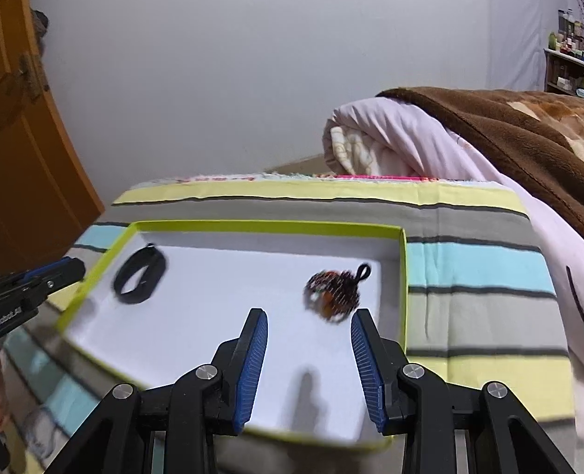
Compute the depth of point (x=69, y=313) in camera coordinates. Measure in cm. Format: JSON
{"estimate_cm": 20.3}

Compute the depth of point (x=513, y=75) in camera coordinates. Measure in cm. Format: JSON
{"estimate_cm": 115.9}

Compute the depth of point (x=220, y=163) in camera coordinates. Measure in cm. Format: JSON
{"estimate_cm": 125.6}

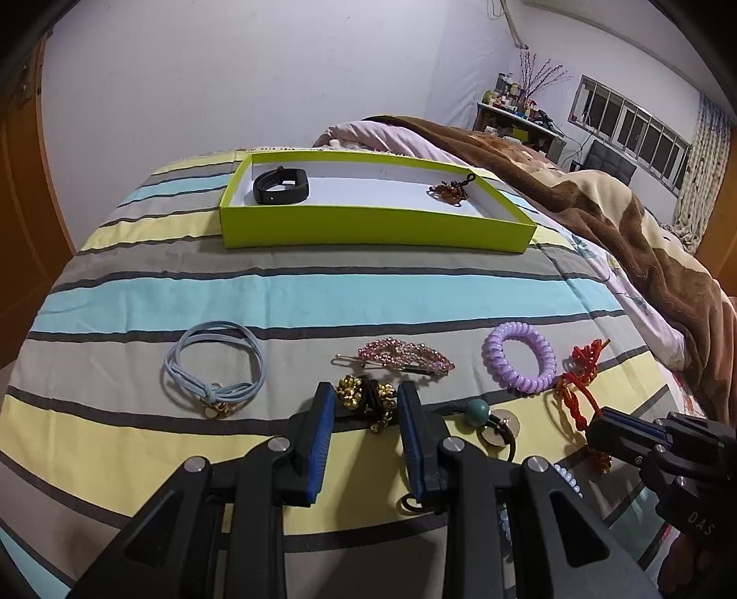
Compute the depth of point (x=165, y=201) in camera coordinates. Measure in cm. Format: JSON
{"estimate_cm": 23.5}

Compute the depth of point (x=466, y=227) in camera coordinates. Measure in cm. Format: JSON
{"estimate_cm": 21.5}

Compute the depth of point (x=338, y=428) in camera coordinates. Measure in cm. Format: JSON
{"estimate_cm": 11.8}

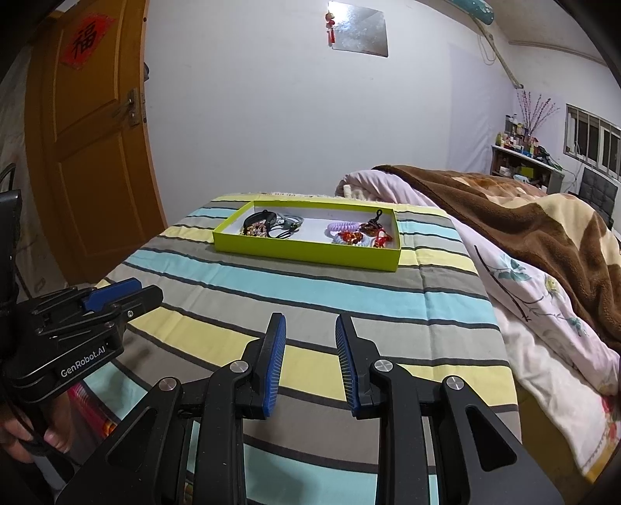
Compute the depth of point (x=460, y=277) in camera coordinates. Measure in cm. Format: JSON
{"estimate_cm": 28.2}

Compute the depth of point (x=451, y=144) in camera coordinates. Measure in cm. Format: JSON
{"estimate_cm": 150.9}

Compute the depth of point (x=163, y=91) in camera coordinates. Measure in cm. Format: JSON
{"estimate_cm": 89.8}

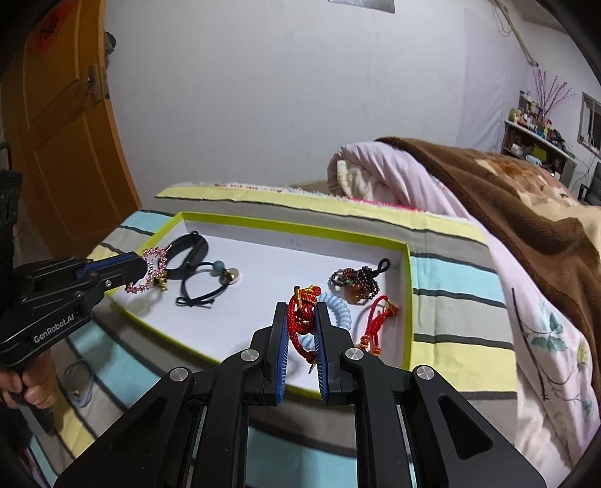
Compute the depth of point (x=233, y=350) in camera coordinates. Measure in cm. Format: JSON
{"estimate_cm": 17.0}

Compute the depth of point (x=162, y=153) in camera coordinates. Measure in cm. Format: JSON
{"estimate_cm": 101.5}

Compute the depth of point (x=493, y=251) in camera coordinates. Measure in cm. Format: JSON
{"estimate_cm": 27.8}

